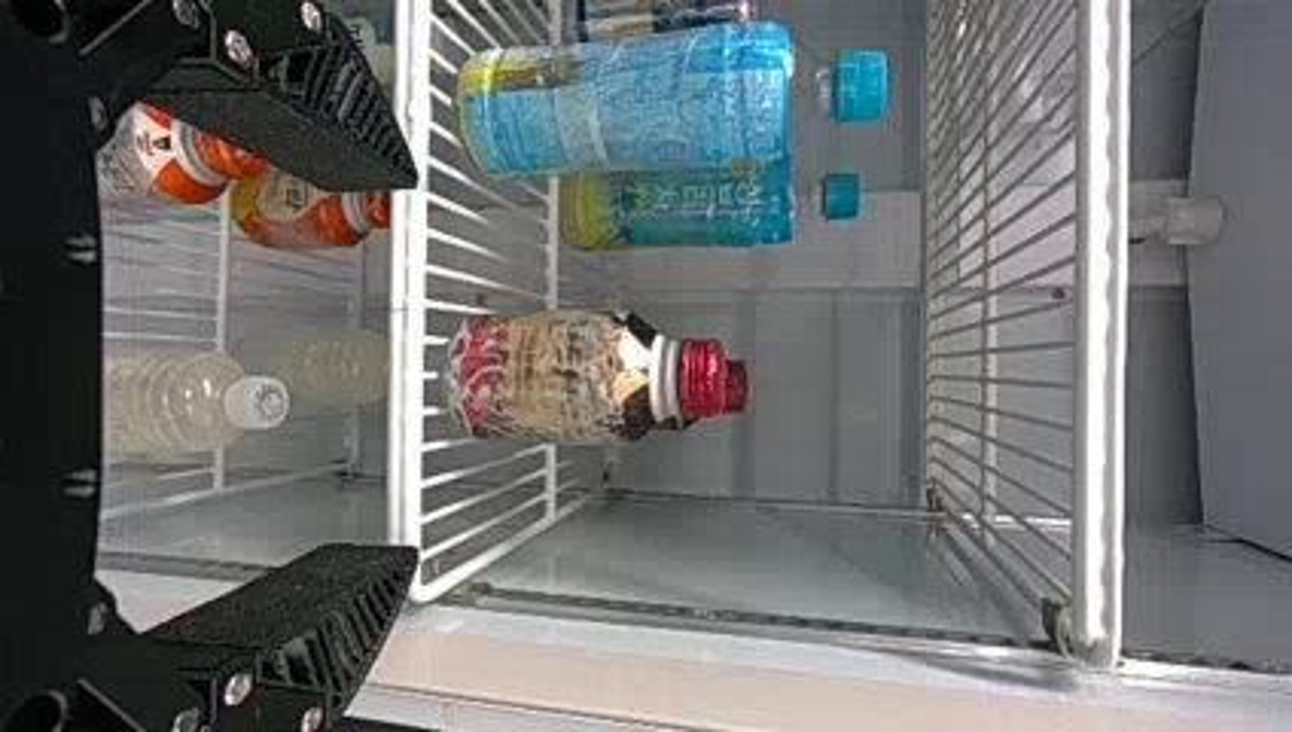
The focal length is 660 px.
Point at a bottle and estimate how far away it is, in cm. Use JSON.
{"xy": [571, 376], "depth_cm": 30.2}
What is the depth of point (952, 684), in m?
0.25
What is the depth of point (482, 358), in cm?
31.4
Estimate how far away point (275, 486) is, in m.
0.61
